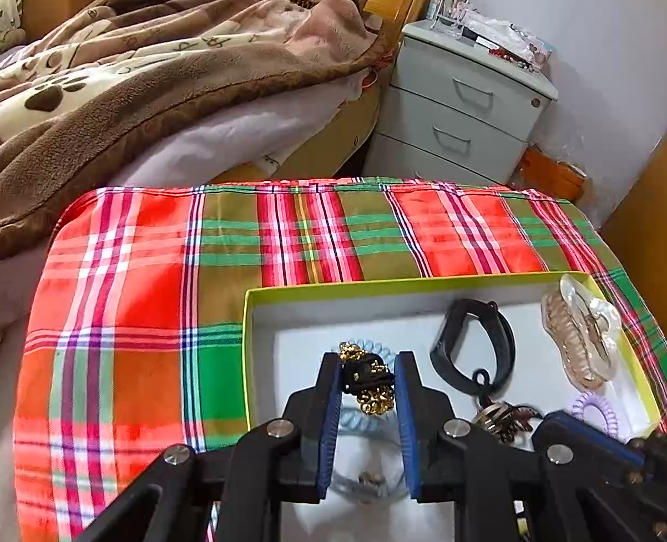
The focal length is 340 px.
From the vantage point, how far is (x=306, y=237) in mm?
245

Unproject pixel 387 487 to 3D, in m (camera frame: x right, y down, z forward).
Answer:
(0.025, 0.108, 0.144)

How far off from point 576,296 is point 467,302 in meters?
0.10

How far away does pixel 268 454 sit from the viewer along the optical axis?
0.07 metres

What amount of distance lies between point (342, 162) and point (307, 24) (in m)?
0.35

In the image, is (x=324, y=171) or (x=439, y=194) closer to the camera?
(x=439, y=194)

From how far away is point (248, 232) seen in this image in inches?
9.27

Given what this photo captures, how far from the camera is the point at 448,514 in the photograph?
137mm

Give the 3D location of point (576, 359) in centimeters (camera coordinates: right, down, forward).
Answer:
(17.4, 6.5, 19.6)

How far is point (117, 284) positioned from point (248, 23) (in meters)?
0.84

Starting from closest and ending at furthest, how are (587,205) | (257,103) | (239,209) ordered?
(239,209) < (257,103) < (587,205)

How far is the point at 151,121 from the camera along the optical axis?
1.068 ft

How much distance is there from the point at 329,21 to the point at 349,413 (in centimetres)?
75.2

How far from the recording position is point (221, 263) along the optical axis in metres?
0.21

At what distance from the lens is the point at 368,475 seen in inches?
5.73

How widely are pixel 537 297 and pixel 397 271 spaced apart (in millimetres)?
121

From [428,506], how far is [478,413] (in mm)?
65

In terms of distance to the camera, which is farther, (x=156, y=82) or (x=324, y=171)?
(x=324, y=171)

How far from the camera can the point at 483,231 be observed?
0.941ft

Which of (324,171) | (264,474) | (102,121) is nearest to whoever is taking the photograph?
(264,474)

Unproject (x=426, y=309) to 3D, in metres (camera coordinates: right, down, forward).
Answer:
(0.060, 0.025, 0.215)

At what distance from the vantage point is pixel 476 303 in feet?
0.69

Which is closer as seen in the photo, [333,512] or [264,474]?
[264,474]
